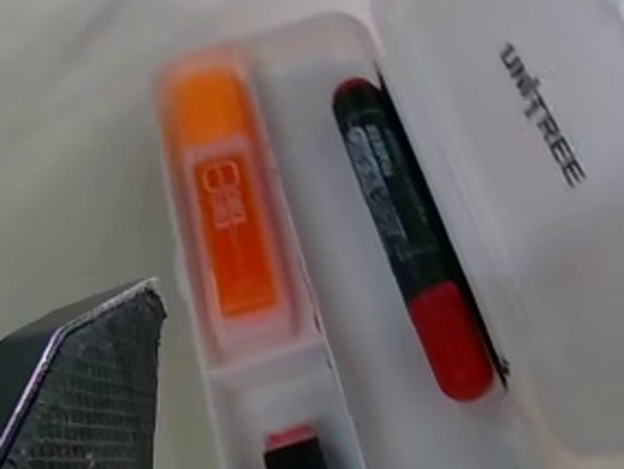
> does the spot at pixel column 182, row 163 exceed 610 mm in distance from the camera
no
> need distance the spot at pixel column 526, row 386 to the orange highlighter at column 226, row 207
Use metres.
0.111
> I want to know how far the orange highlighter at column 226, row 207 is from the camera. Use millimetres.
285
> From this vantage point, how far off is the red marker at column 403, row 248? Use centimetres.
26.8
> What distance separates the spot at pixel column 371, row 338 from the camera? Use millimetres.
265
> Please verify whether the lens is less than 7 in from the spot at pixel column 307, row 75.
no
